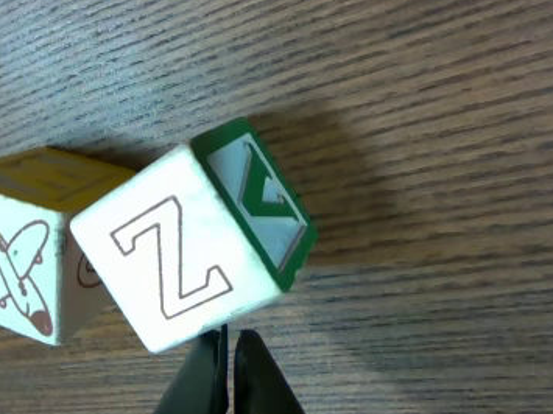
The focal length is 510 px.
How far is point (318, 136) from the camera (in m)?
0.10
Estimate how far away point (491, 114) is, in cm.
9.1
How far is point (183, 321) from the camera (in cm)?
8.6
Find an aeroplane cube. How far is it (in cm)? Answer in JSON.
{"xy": [22, 277], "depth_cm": 10.0}
